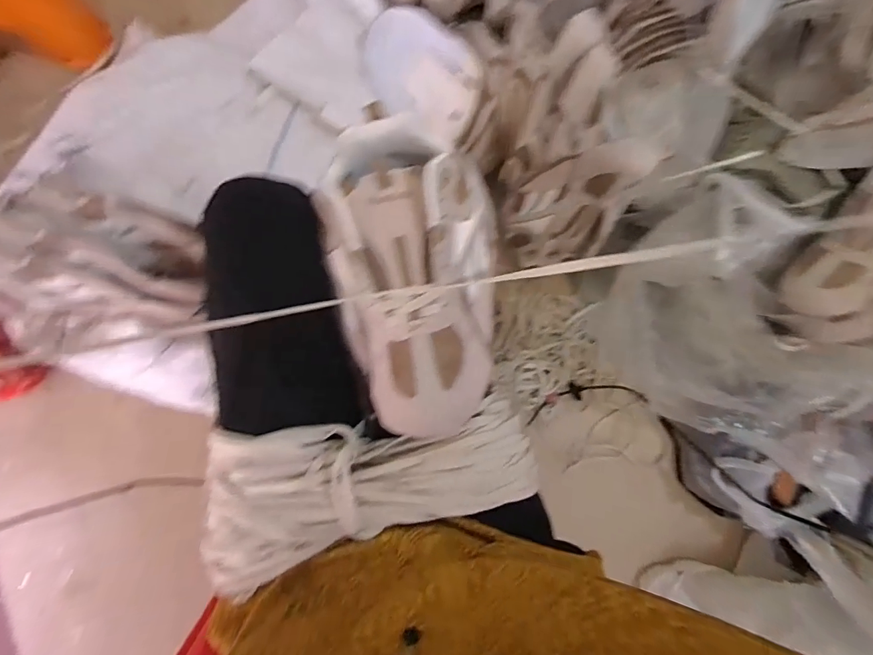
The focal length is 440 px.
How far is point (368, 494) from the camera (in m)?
0.353
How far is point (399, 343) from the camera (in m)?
0.337
